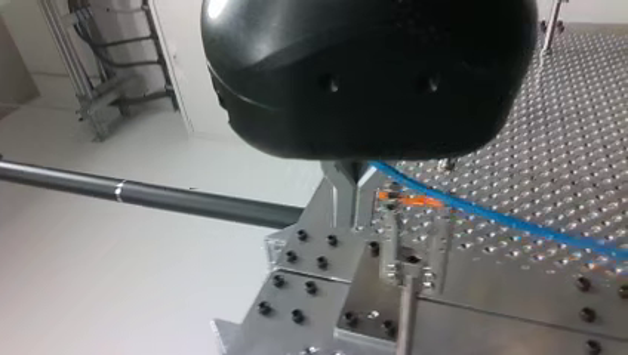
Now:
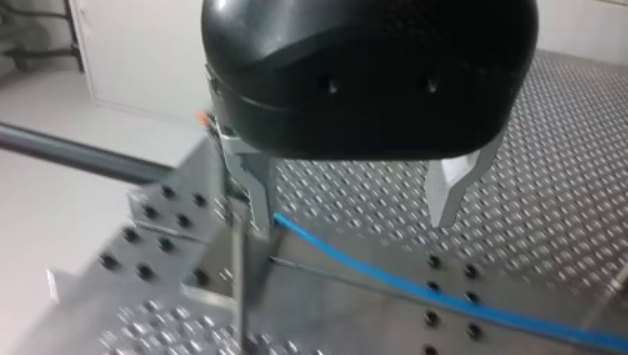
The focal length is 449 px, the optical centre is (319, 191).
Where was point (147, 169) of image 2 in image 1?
[274, 211]
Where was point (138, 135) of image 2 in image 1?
[234, 163]
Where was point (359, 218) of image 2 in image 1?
[493, 243]
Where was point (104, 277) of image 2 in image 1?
[263, 324]
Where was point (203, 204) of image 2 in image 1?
[337, 245]
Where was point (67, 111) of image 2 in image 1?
[169, 149]
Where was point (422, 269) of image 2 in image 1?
[572, 295]
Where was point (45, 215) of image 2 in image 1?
[164, 247]
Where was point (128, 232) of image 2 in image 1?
[276, 279]
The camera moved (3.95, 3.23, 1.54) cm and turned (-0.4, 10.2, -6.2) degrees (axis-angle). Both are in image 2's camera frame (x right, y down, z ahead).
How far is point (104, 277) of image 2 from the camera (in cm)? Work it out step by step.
Match in image 1: (263, 324)
Lens distortion: small
With the camera's turn undone = (263, 324) rotated by (0.4, -10.2, 6.2) degrees = (165, 315)
Disparity in x = 165 − 104 = 61 px
Pixels from centre = 165 − 319 = -154 px
Depth = (focal length × move right − pixels from centre × move ahead) / disparity = (449 × 3.95 − (-154) × 1.54) / 61 = (1773.55 − (-237.16)) / 61 = 2010.71 / 61 = 33.0 cm
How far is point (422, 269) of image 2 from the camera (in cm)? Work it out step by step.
Match in image 1: (572, 295)
Lens distortion: small
With the camera's turn undone = (572, 295) rotated by (0.4, -10.2, 6.2) degrees = (464, 305)
Disparity in x = 464 − 422 = 42 px
Pixels from centre = 464 − 319 = 145 px
Depth = (focal length × move right − pixels from centre × move ahead) / disparity = (449 × 3.95 − 145 × 1.54) / 42 = (1773.55 − 223.3) / 42 = 1550.25 / 42 = 36.9 cm
